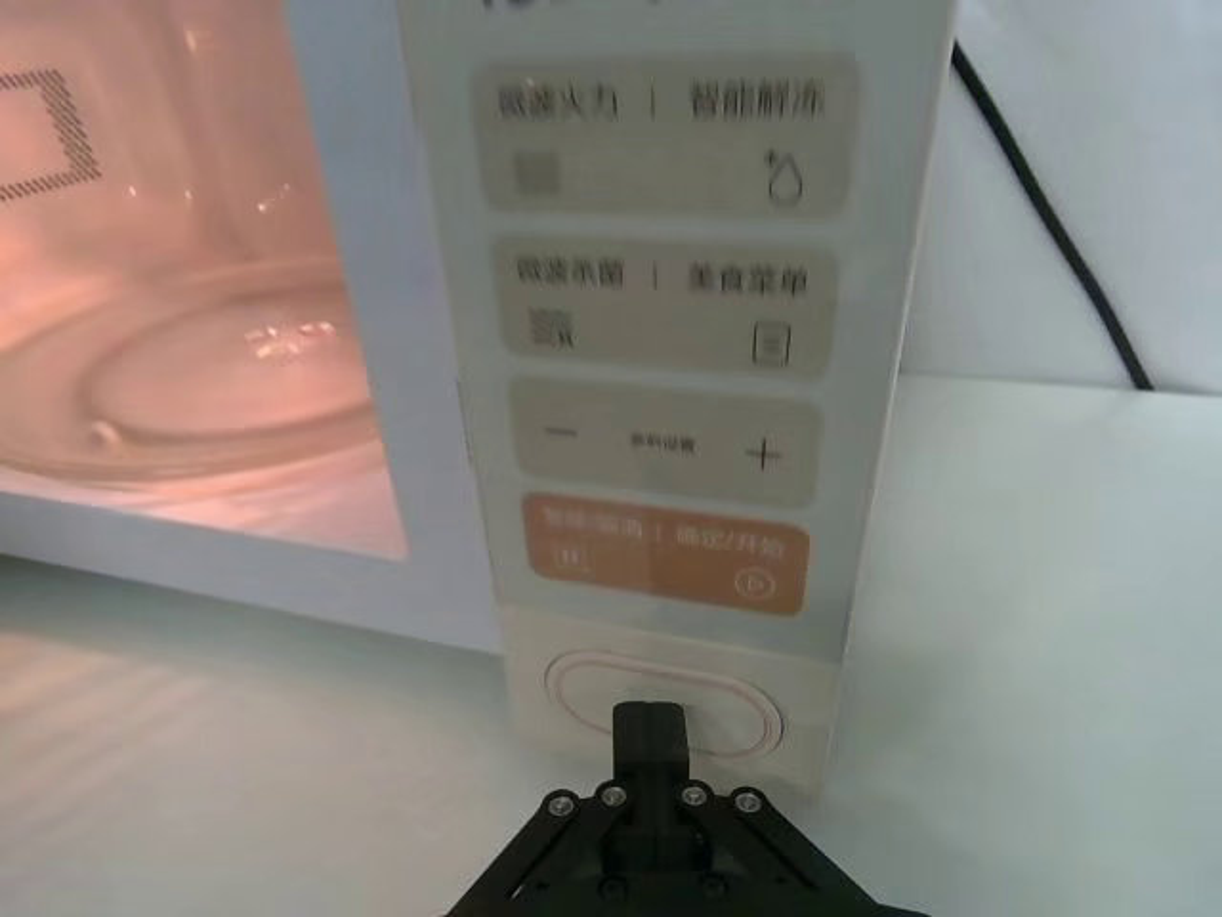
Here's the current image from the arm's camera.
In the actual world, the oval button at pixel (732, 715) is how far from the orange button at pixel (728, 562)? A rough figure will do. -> 4 cm.
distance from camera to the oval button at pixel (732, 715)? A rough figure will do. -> 17 cm.
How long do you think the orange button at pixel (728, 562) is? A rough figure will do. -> 6 cm.
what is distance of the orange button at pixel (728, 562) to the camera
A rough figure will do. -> 15 cm.
